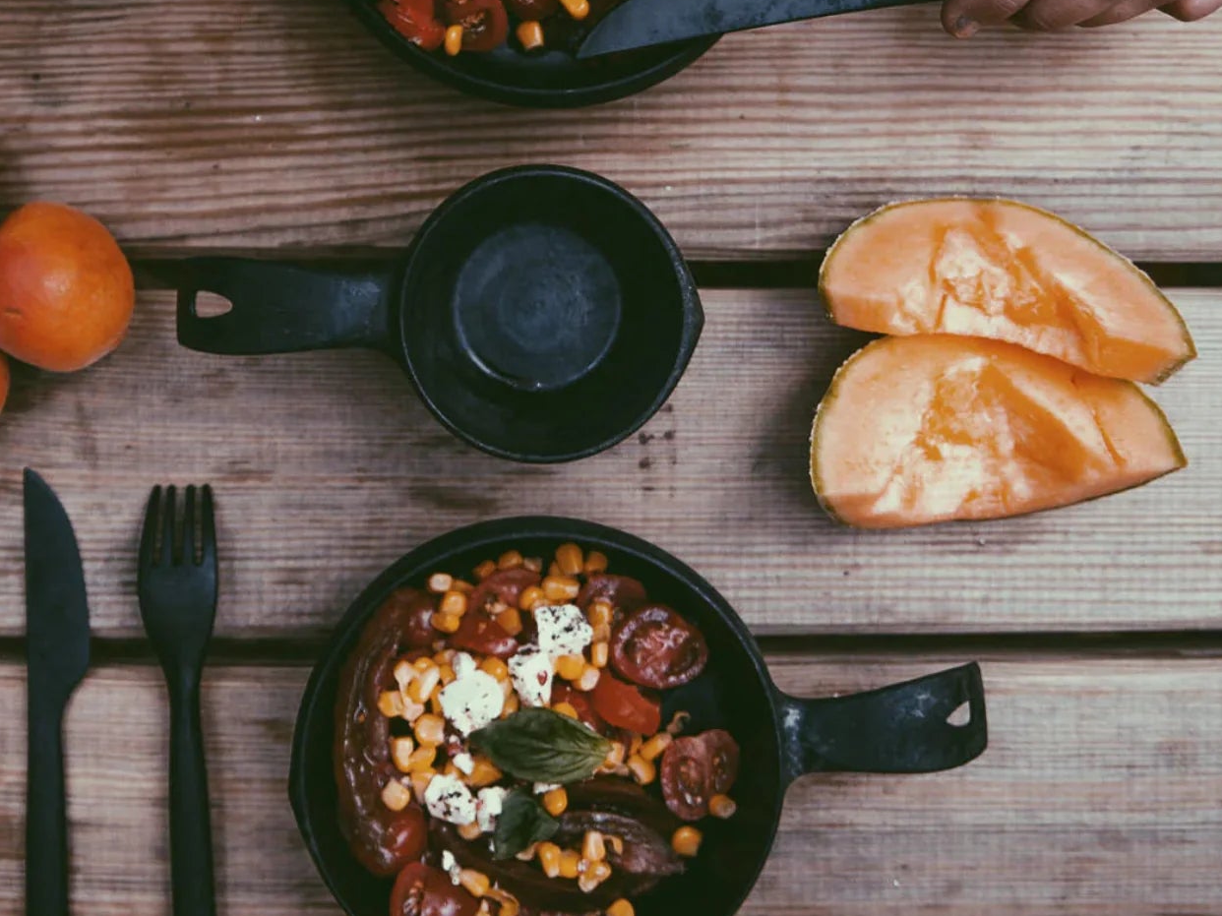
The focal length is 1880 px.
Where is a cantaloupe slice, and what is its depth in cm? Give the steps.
Location: (977, 433)
Endpoints: (815, 436), (1174, 433)
Size in the image = √((1174 - 815)² + (436 - 433)²) = 359 px
Physical size ≈ 12.3 cm
Depth = focal length × physical size / size in the image = 1880 × 12.3 / 359 = 64.4 cm
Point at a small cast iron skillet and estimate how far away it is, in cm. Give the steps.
Location: (709, 702)
Endpoints: (298, 820), (985, 711)
Size in the image = √((985 - 298)² + (820 - 711)²) = 696 px
Physical size ≈ 23.5 cm
Depth = focal length × physical size / size in the image = 1880 × 23.5 / 696 = 63.5 cm
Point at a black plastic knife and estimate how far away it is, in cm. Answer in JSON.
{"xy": [47, 757], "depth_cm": 66.5}
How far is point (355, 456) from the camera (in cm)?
67.9
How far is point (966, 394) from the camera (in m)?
0.649
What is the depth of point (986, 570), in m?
0.686
